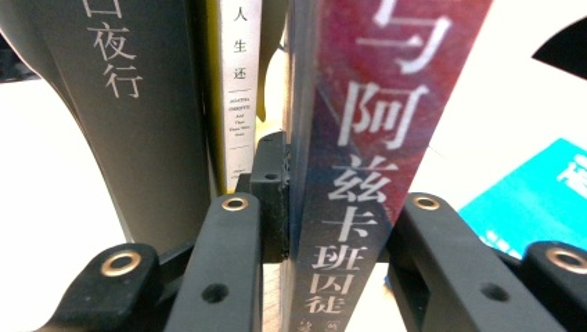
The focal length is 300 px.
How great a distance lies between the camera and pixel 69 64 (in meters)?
0.09

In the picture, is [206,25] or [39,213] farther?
[39,213]

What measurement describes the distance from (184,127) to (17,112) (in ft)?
0.79

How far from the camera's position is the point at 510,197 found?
0.559 ft

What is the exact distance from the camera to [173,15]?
84 mm

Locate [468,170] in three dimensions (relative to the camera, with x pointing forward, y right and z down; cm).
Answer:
(24.0, 14.2, 0.4)

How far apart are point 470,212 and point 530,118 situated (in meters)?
0.23

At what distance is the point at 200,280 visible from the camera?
0.05 meters

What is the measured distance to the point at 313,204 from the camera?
0.06m

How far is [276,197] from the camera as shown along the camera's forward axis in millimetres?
82

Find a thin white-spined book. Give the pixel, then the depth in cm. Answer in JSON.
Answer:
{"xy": [238, 89], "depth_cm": 11.6}

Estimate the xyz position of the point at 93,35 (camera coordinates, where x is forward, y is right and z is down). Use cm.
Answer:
(8.0, -5.4, -3.5)

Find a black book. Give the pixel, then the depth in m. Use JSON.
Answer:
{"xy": [137, 125], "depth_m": 0.100}

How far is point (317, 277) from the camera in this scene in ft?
0.26

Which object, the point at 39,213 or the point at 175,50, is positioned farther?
the point at 39,213

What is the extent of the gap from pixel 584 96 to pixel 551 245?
0.44 m

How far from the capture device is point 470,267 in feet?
0.18

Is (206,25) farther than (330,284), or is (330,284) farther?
(206,25)
